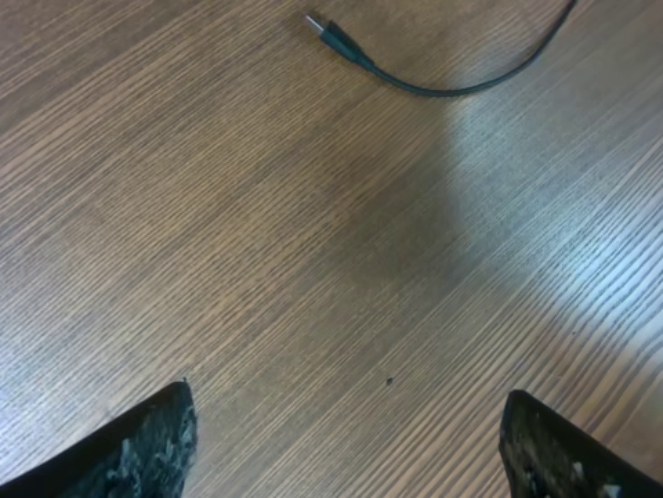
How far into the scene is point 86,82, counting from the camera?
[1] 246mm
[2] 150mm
[1]

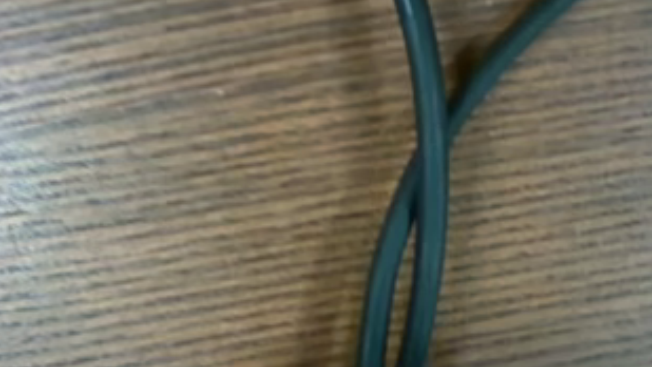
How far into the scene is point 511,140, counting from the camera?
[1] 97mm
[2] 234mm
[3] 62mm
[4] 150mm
[1]

